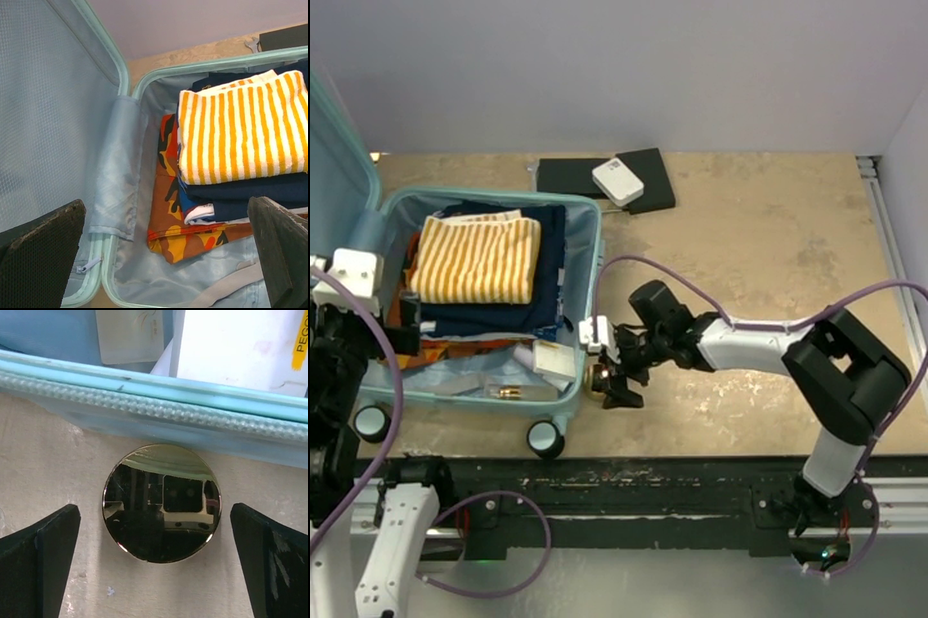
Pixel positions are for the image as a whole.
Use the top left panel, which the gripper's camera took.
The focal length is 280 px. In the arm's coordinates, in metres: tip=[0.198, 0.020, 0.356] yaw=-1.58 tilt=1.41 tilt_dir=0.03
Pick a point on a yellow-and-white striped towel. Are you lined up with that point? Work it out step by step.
Yellow-and-white striped towel: pixel (250, 125)
Spot straight below the gripper: (232, 282)
Gap right in the image ~ 0.055 m
Gap up in the image ~ 0.193 m
Image right, in the arm's axes = (cos(yaw), sin(yaw)) = (cos(-1.58), sin(-1.58)) = (-0.009, -1.000)
Image up, in the arm's axes = (-sin(yaw), cos(yaw)) = (1.000, -0.009)
Move = gap right * image right + gap up * image up = 0.055 * (-0.009, -1.000) + 0.193 * (1.000, -0.009) = (0.193, -0.057) m
Target = tip + move = (0.198, 0.020) + (0.193, -0.057) = (0.391, -0.037) m
Distance to move = sqrt(0.193**2 + (-0.057)**2) = 0.201 m
Lined up (within 0.02 m)? 0.201 >= 0.02, so no
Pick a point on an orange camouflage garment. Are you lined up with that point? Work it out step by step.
Orange camouflage garment: pixel (167, 193)
Spot straight below the gripper: (232, 282)
Gap right in the image ~ -0.102 m
Gap up in the image ~ 0.150 m
Image right, in the arm's axes = (cos(yaw), sin(yaw)) = (cos(-1.58), sin(-1.58)) = (-0.009, -1.000)
Image up, in the arm's axes = (-sin(yaw), cos(yaw)) = (1.000, -0.009)
Move = gap right * image right + gap up * image up = -0.102 * (-0.009, -1.000) + 0.150 * (1.000, -0.009) = (0.151, 0.101) m
Target = tip + move = (0.198, 0.020) + (0.151, 0.101) = (0.349, 0.121) m
Distance to move = sqrt(0.151**2 + 0.101**2) = 0.182 m
Lined up (within 0.02 m)? 0.182 >= 0.02, so no
